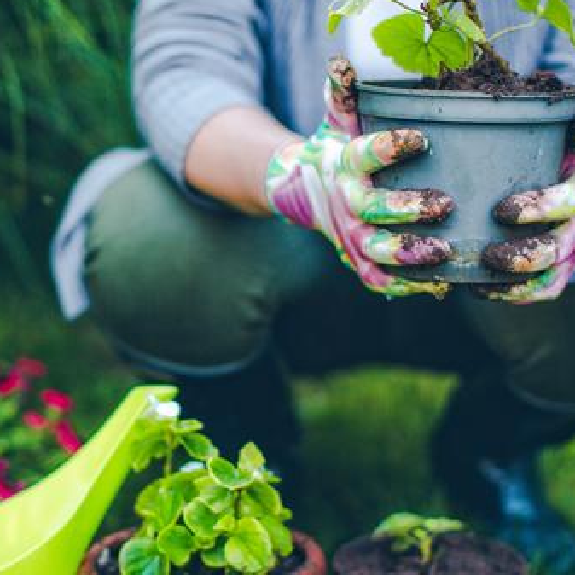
The actual distance between pixel column 446, row 480 and the pot rim located at column 458, row 94 is close to 2.1 feet.
The gardening glove located at column 352, row 195 lies at roughly 3.8 feet from the camera.
Looking through the camera, the pot rim located at column 458, row 94 is about 3.6 feet away.
Measured in 3D, the distance from the gray plastic flower pot located at column 470, row 162 to the gardening glove located at column 352, row 195 is 0.3 feet.
The gray plastic flower pot located at column 470, row 162 sits 3.7 feet from the camera.
From the lens, the olive green pant located at column 336, row 323 is about 5.1 feet away.
The camera is separated from pixel column 205, row 19 by 4.8 feet.
In the depth comparison of pixel column 24, row 57 and pixel column 446, row 480, the closer one is pixel column 446, row 480.
